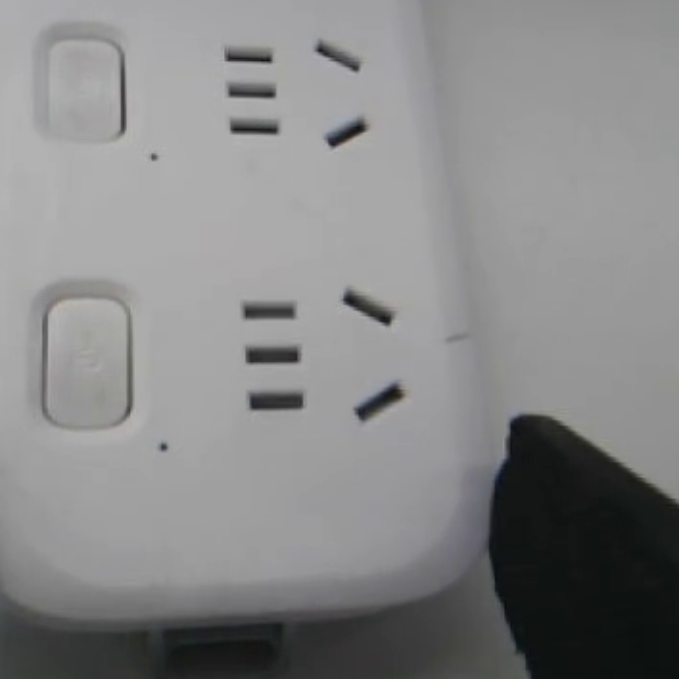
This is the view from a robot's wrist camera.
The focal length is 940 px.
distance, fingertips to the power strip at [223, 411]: 15 mm
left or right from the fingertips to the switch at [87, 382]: Left
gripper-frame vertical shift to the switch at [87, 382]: 17 mm up
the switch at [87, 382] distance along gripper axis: 5 mm
